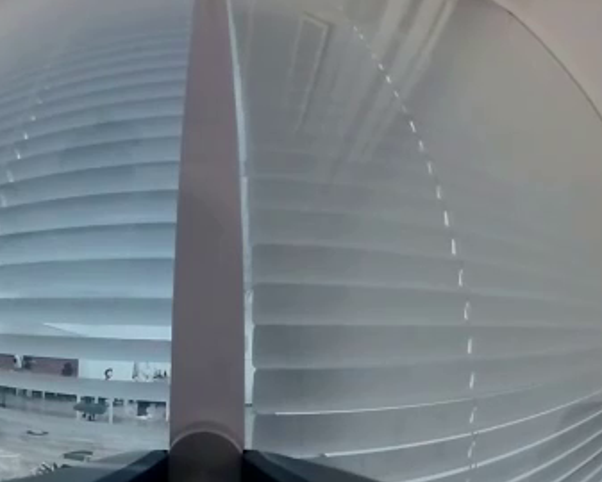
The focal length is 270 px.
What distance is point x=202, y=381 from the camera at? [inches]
about 3.4 inches
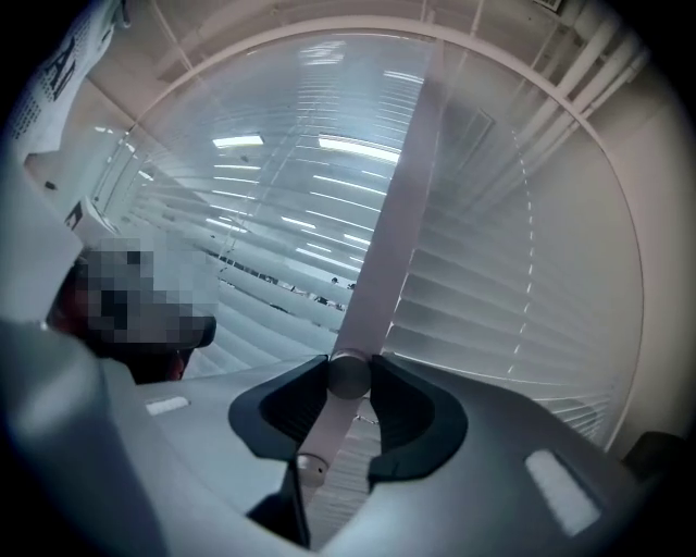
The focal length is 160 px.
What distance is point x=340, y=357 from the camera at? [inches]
about 3.9 inches
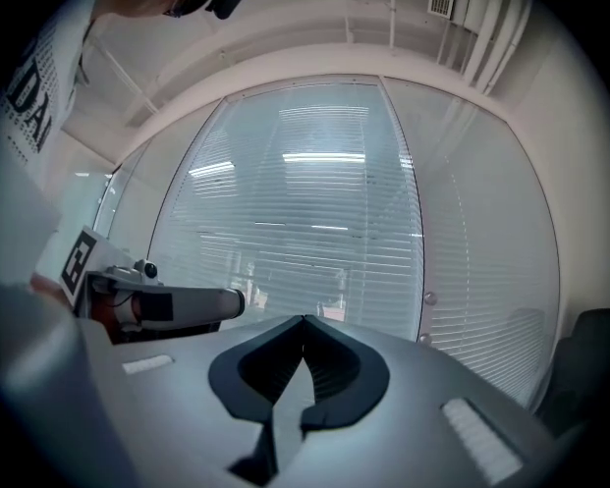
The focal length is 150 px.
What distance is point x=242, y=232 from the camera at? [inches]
about 17.7 inches
